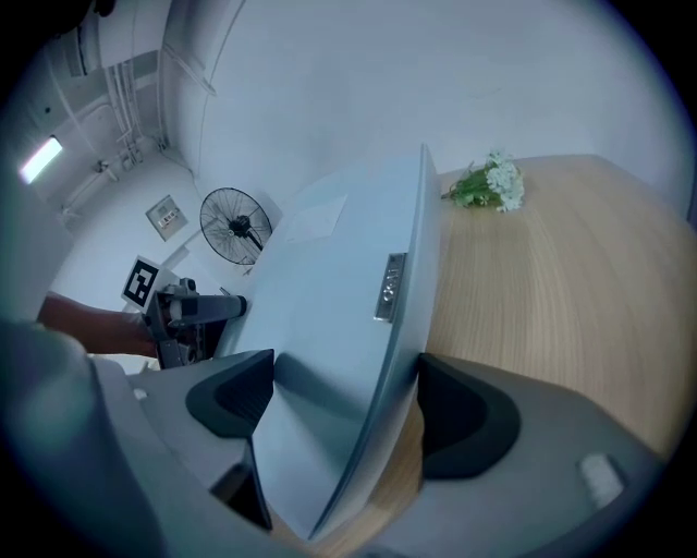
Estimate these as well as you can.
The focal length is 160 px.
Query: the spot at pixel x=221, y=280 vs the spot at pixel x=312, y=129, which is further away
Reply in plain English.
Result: Farther: the spot at pixel x=221, y=280
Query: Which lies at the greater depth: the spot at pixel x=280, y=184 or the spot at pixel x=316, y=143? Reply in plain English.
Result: Farther: the spot at pixel x=280, y=184
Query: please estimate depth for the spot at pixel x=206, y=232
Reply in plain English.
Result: The spot at pixel x=206, y=232 sits about 120.8 cm away.
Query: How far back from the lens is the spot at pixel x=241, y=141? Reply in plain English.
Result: Estimated at 89.0 cm.
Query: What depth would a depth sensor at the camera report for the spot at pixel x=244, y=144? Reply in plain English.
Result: Approximately 89.8 cm.
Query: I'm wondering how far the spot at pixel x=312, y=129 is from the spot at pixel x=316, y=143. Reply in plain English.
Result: 7.3 cm or so.
